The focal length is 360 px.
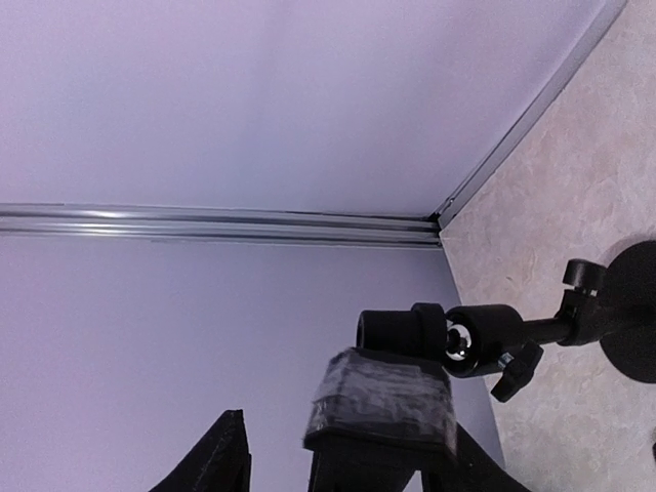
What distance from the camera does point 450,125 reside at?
37.2cm

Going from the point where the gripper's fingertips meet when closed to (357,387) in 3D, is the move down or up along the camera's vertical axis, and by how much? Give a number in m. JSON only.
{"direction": "up", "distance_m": 0.024}

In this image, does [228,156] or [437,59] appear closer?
[437,59]

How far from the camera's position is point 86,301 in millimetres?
350

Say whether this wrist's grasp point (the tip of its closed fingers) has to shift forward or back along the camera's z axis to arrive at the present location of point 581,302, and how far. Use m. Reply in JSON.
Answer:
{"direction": "forward", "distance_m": 0.052}

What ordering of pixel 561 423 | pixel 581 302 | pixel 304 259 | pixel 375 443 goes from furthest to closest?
pixel 304 259 → pixel 561 423 → pixel 581 302 → pixel 375 443

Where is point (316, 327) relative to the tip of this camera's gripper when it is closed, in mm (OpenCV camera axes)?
(-16, 45, 328)

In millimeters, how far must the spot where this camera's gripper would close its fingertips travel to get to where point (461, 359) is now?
56

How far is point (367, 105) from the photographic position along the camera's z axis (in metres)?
0.334

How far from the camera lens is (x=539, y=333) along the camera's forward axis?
0.133 meters

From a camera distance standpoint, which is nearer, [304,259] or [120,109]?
[120,109]

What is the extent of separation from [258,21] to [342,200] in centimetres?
26.0

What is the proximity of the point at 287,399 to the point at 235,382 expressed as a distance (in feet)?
0.193

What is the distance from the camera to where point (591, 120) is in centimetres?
25.8

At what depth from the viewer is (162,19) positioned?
0.223 meters

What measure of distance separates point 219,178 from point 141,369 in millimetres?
228

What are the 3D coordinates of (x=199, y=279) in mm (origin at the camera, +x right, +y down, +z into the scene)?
(-154, 39, 412)

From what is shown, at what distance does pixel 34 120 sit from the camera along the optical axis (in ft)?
0.857

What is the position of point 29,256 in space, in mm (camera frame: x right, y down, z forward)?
(-380, 13, 349)

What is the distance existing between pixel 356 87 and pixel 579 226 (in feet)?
0.808

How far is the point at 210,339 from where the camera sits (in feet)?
1.235

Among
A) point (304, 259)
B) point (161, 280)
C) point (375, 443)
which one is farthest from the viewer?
point (304, 259)

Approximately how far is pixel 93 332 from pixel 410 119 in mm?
415

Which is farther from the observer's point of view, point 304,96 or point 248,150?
point 248,150

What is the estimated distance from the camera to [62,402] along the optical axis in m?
0.282

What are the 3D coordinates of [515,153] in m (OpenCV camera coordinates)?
(0.207, -0.104, 0.358)

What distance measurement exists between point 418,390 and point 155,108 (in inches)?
13.00
